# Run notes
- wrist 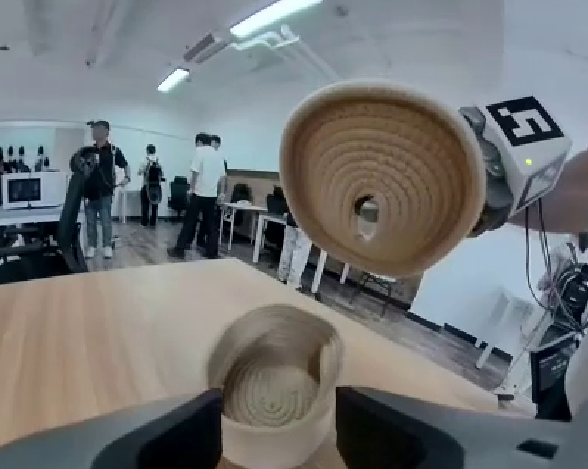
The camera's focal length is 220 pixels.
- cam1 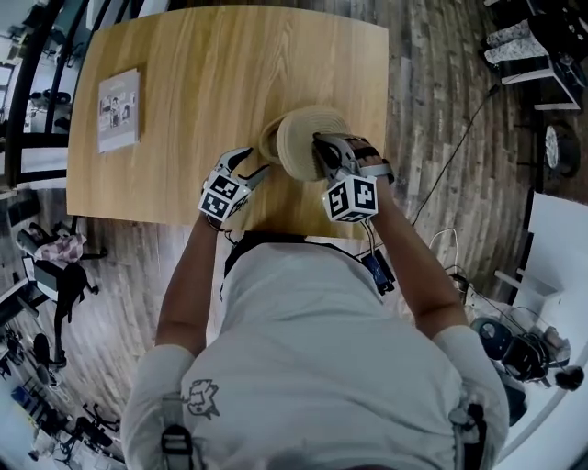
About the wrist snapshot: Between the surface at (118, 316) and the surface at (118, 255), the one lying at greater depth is the surface at (118, 255).
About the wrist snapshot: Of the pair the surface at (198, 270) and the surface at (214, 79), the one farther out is the surface at (214, 79).
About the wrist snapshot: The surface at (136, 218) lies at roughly 4.6m from the camera.
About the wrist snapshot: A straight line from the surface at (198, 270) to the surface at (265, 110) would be 4.3m long.
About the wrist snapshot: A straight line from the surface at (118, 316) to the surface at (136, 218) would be 5.5m long.
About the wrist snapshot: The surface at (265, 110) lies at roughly 4.1m from the camera.
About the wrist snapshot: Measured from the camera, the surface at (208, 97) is 5.1m away.
